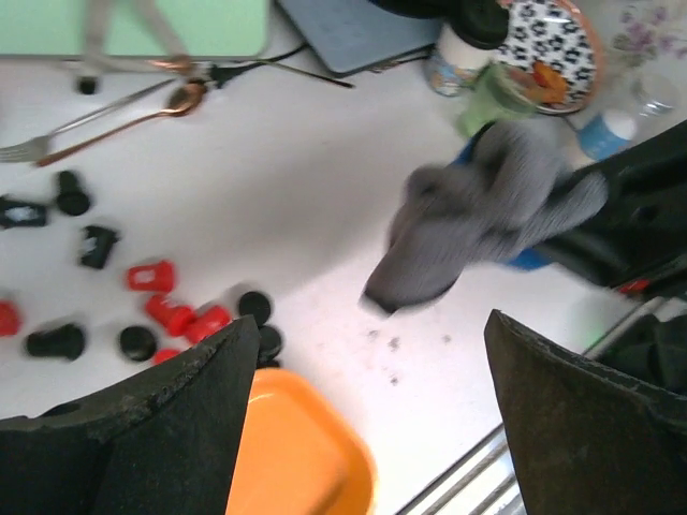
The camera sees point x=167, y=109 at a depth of 0.523 metres.
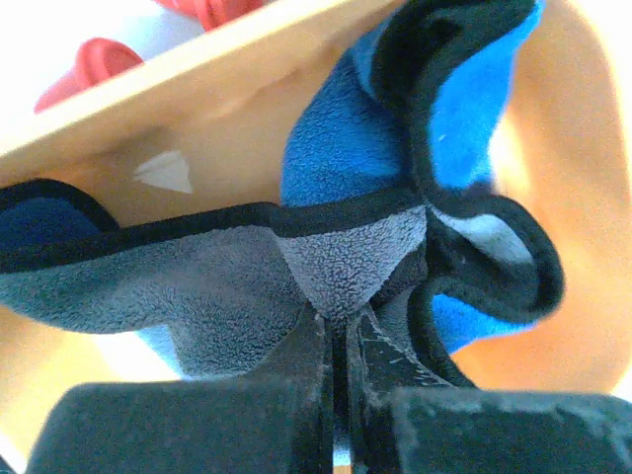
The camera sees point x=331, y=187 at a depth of 0.123 metres.
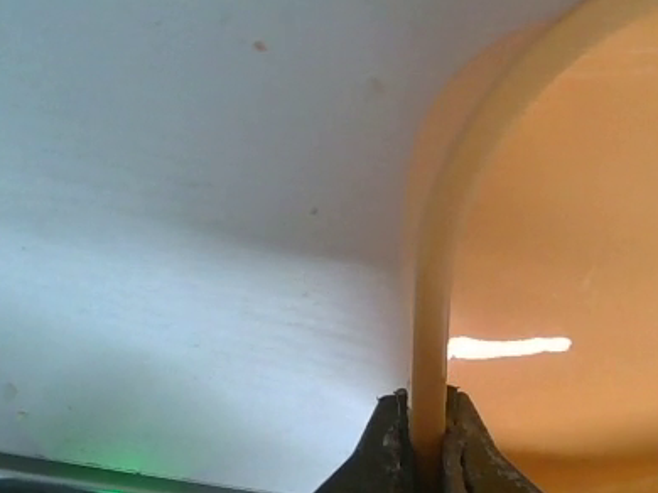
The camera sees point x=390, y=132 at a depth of 0.176 metres.
